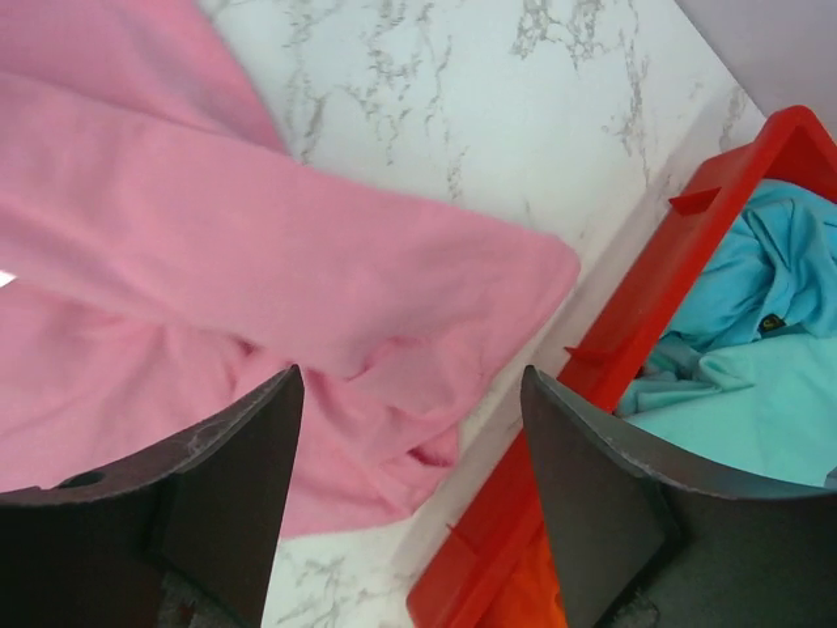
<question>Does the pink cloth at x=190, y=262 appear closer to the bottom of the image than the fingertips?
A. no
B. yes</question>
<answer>A</answer>
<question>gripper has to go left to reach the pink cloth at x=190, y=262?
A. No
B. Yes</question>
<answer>B</answer>
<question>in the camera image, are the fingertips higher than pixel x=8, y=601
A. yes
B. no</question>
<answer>A</answer>
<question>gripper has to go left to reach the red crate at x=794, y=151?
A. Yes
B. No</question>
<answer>B</answer>
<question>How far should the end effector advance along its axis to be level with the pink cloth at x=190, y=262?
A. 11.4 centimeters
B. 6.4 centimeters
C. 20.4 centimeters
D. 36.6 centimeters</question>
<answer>A</answer>
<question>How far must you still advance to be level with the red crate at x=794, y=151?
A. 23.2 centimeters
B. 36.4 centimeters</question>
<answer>A</answer>
